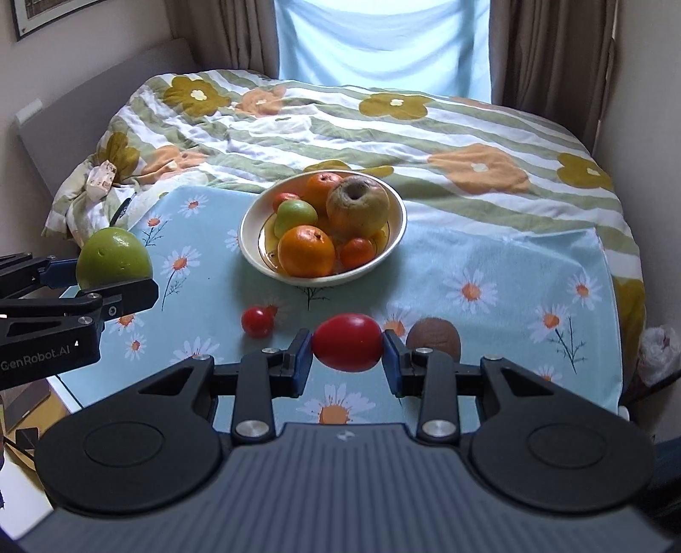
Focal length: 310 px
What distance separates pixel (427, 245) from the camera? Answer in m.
Approximately 0.373 m.
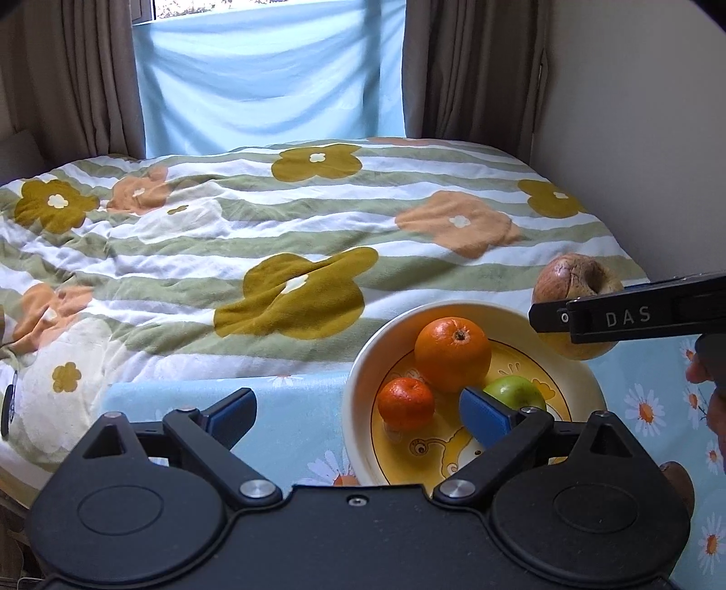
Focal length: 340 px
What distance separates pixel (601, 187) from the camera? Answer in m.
Approximately 0.846 m.
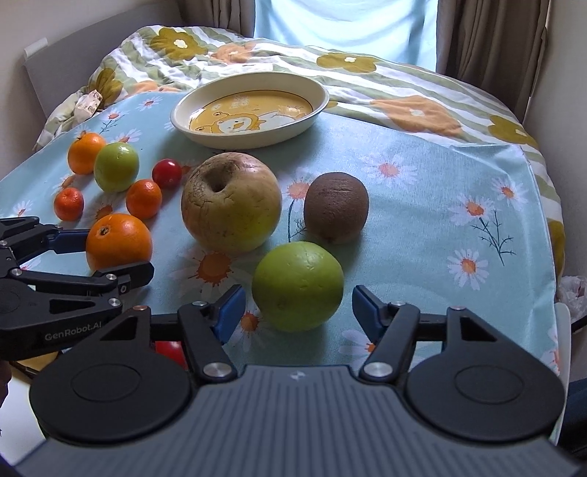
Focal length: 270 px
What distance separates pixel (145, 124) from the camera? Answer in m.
Approximately 0.356 m.
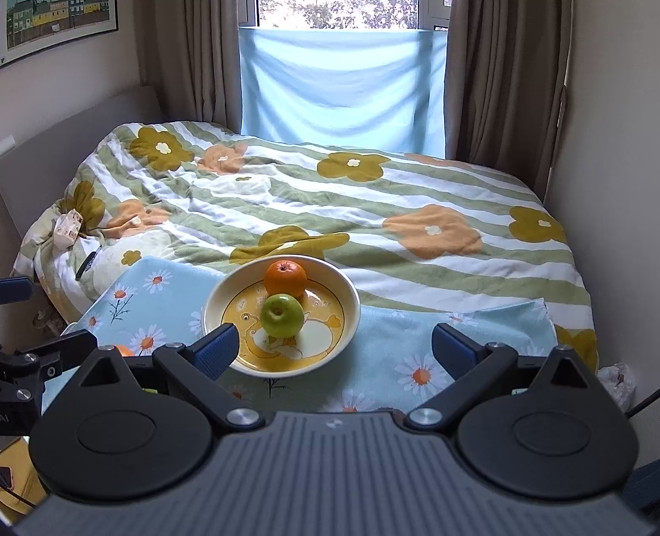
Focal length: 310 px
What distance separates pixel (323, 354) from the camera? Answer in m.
Approximately 0.357 m.
